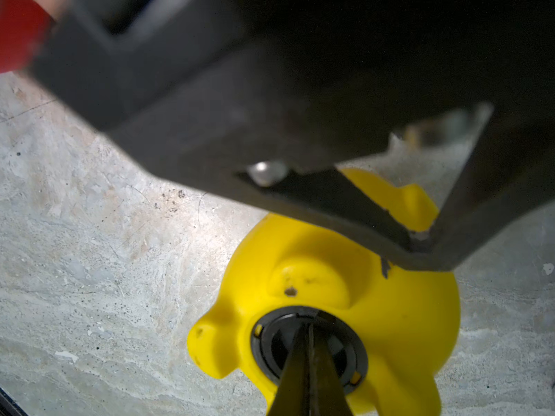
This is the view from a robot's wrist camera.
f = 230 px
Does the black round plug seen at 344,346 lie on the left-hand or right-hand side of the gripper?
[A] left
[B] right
B

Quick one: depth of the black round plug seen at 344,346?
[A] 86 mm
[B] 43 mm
A

